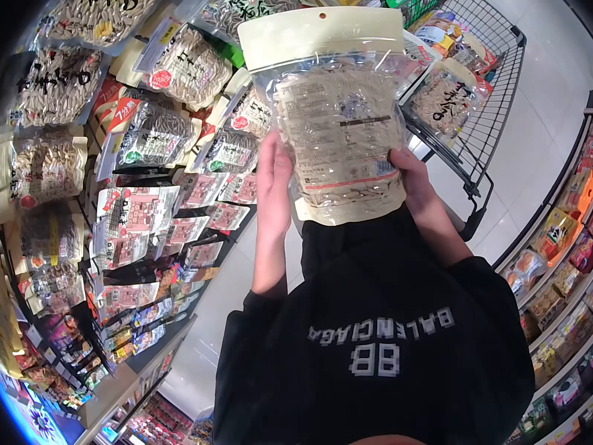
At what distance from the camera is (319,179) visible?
0.929ft

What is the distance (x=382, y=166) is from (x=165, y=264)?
115.1cm

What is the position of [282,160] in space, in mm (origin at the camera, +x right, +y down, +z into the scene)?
(-16, -69, 249)

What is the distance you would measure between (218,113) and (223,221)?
2.220 feet

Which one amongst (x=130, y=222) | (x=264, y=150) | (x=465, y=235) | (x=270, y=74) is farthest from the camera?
(x=130, y=222)

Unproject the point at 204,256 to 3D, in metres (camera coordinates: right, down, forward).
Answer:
(-0.609, 0.218, 1.417)

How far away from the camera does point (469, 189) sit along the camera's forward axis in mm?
400

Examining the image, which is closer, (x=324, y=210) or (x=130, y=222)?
(x=324, y=210)

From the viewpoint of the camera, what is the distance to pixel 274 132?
0.277m

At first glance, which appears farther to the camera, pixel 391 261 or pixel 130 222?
pixel 130 222

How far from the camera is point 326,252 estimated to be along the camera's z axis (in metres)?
0.478

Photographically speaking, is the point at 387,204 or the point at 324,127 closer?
the point at 324,127

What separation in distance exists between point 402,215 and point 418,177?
138 mm

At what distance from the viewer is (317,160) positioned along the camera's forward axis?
0.270 m

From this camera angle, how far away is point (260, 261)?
334 mm

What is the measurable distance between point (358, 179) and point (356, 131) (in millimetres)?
61

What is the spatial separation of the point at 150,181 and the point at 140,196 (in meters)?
0.069

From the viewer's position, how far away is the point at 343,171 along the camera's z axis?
0.893 ft

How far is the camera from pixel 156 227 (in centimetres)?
61.1

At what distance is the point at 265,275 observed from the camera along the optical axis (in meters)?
0.345

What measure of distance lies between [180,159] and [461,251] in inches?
28.56

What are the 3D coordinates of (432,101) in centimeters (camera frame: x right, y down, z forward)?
(39.1, -36.2, 51.2)

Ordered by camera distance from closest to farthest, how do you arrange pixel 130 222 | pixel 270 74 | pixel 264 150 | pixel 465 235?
pixel 270 74 < pixel 264 150 < pixel 465 235 < pixel 130 222
